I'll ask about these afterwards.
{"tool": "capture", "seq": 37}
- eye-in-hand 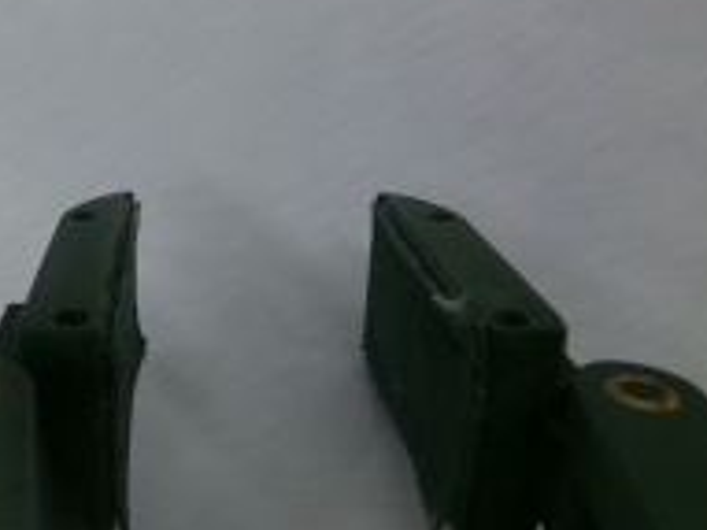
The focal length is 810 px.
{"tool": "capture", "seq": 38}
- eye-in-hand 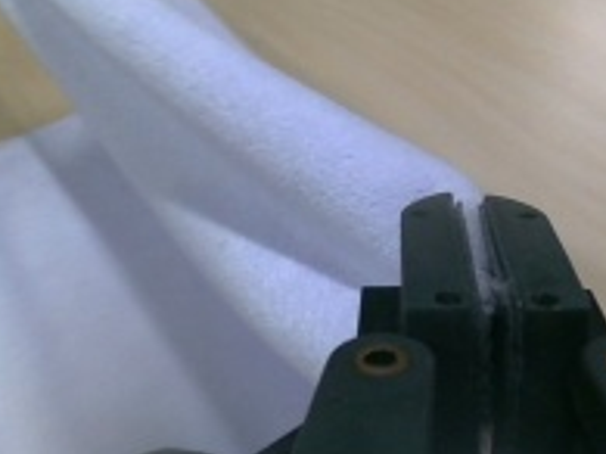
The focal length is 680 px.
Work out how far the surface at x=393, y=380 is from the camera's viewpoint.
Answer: about 6.6 cm
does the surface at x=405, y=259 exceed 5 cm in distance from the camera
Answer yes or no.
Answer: yes
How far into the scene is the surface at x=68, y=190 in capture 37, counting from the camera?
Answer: about 15.4 cm
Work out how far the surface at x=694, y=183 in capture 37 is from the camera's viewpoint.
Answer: about 15.5 cm
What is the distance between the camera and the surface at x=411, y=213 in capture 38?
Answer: about 10.9 cm
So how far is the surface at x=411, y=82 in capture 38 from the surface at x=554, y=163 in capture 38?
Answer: about 10.6 cm
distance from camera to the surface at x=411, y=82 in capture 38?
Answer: about 39.0 cm
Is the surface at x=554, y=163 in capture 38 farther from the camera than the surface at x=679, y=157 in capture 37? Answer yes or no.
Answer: yes
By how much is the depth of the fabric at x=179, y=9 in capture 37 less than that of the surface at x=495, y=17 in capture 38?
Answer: 24.7 cm
